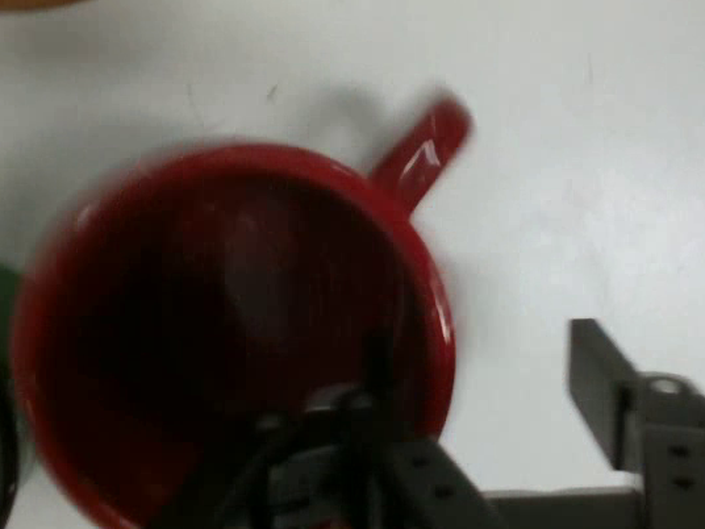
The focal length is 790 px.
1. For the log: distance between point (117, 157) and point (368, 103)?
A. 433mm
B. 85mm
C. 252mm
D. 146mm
B. 85mm
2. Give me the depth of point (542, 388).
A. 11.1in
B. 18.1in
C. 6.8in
A. 11.1in
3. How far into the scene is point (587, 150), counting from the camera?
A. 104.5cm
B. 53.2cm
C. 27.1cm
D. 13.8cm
C. 27.1cm
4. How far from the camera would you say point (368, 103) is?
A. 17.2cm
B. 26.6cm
B. 26.6cm
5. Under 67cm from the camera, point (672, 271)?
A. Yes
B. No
A. Yes
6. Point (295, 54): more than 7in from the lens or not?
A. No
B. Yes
B. Yes
